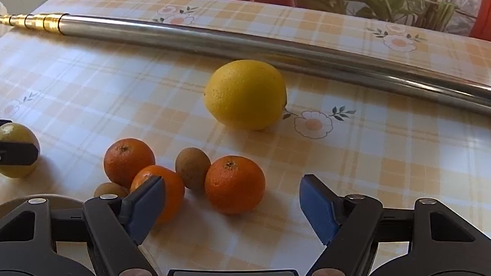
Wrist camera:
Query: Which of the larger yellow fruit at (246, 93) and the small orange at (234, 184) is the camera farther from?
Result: The larger yellow fruit.
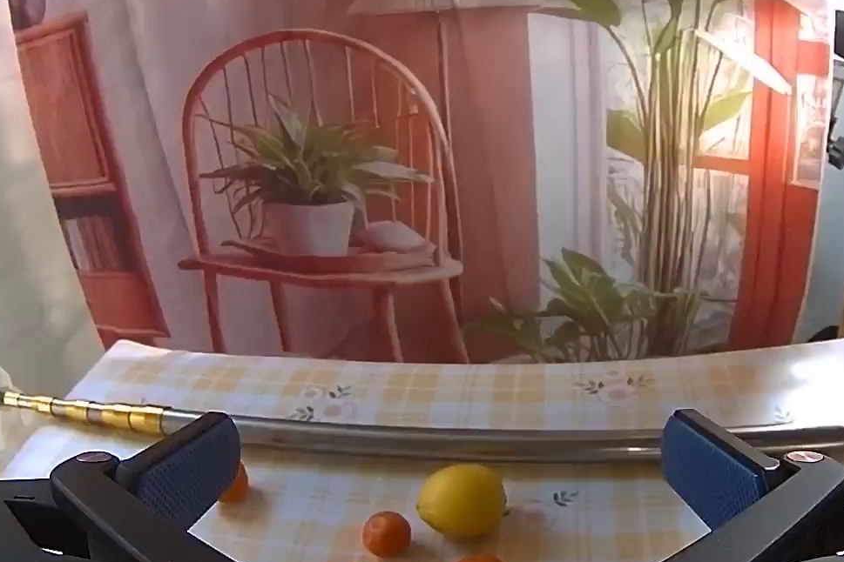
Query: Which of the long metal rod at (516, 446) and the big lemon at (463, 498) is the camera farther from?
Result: The long metal rod.
